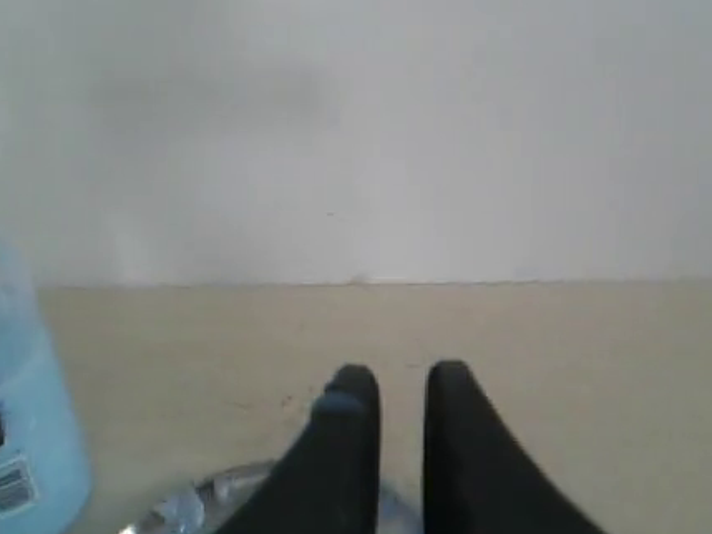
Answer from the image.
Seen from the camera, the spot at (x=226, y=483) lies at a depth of 51.1 centimeters.
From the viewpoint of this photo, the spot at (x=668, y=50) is 52.7 centimeters away.
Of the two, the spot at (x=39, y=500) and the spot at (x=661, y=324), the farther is the spot at (x=661, y=324).
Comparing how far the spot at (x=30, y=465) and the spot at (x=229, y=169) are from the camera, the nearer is the spot at (x=30, y=465).
